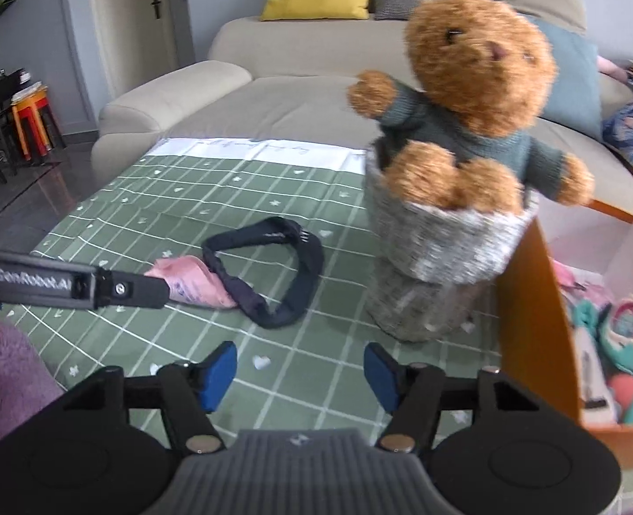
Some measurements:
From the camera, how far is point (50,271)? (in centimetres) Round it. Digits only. 11
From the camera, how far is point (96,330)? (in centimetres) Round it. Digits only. 31
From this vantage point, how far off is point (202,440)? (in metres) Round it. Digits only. 0.05
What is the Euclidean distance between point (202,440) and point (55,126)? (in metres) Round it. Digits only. 3.03
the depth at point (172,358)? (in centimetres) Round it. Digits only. 29
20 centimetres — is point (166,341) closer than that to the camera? No.
